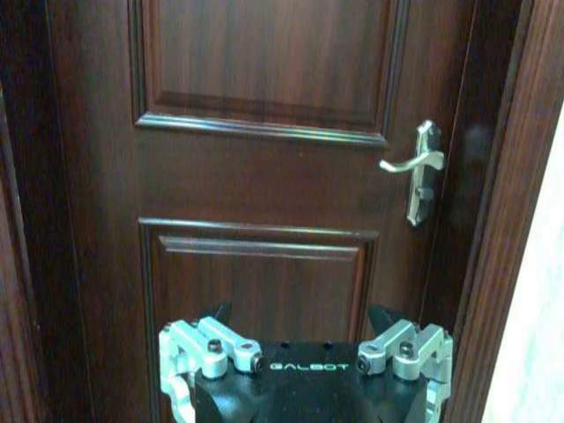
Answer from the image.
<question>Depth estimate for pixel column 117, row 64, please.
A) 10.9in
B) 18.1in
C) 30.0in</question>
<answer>B) 18.1in</answer>
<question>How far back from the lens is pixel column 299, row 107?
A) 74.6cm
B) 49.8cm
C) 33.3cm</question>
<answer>B) 49.8cm</answer>
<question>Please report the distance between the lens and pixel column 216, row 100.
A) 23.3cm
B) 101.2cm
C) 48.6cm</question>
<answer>C) 48.6cm</answer>
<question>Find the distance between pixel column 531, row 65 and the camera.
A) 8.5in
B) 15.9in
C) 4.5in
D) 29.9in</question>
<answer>B) 15.9in</answer>
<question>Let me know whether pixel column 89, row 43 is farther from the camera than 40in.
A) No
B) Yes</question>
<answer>A) No</answer>
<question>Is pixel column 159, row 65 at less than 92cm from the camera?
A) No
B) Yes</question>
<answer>B) Yes</answer>
